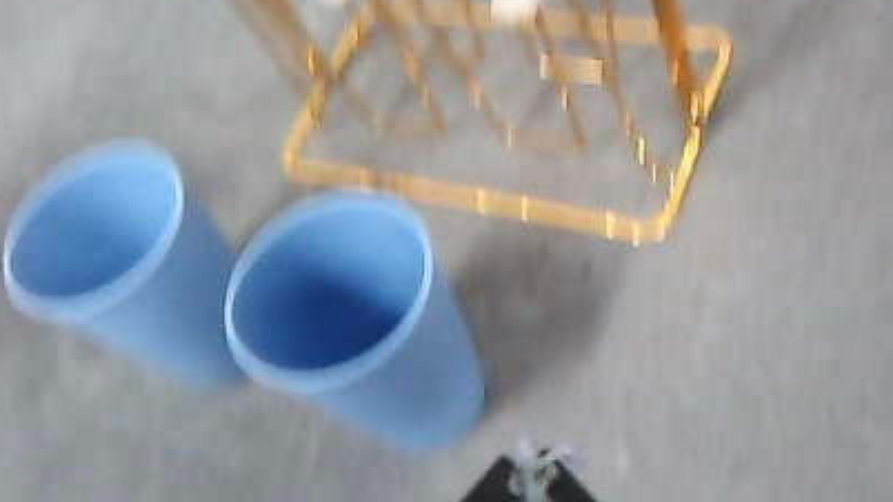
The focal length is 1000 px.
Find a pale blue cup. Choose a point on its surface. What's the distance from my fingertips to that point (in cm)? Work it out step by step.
Where the fingertips would meet: pixel (536, 478), depth ≈ 13.4 cm
Pale blue cup: pixel (345, 320), depth ≈ 44.5 cm
Ahead = object depth - fingertip depth = 44.5 - 13.4 = 31.1 cm
Right of the fingertips ≈ -8.5 cm
Down from the fingertips ≈ -1.0 cm
Distance = sqrt(ahead^2 + right^2 + down^2) = sqrt(31.1^2 + (-8.5)^2 + (-1.0)^2) = 32.3 cm
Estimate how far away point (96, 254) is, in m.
0.47
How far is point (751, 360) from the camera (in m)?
0.43
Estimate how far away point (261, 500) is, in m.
0.46
